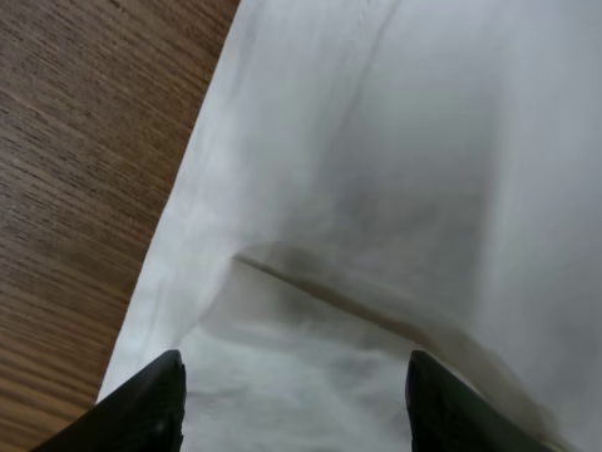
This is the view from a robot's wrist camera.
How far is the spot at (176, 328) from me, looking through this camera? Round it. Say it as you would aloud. twelve centimetres
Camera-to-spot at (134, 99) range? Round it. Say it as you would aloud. nine centimetres
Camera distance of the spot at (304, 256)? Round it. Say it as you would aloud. twelve centimetres
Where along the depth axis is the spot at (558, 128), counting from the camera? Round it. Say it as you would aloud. eleven centimetres
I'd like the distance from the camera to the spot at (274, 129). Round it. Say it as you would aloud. ten centimetres
